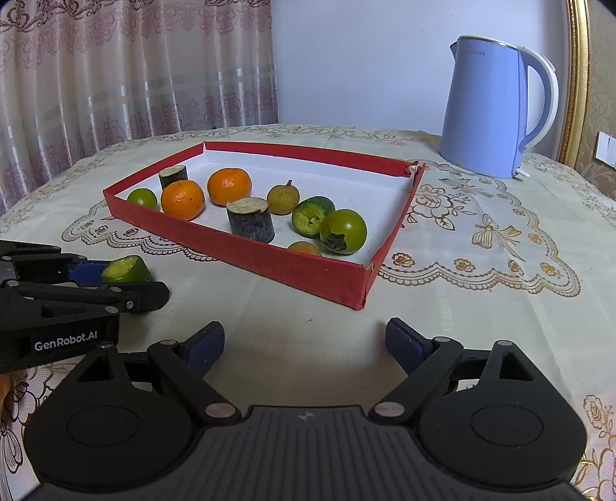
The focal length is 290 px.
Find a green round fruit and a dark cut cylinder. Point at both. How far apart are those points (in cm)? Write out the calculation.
Green round fruit: pixel (343, 232), depth ≈ 19.8 cm
Dark cut cylinder: pixel (249, 214), depth ≈ 21.0 cm
Offset across the image ≈ 6.9 cm
Depth offset = 21.0 − 19.8 = 1.2 cm
Distance = √(offset across the image² + depth offset²) = √(6.9² + 1.2²) = 7.0 cm
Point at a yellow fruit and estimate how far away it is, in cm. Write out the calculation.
Pixel: (283, 197)
Edges: (278, 185), (289, 213)
Span in pixels = √((289 − 278)² + (213 − 185)²) = 30 px
Real span ≈ 2.9 cm
Depth = focal length × real span ÷ span in pixels = 290 × 2.9 ÷ 30 = 28.0 cm
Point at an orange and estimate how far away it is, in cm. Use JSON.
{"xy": [227, 185], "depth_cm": 27.0}
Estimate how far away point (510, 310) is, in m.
0.165
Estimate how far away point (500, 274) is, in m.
0.196
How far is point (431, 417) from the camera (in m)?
0.051
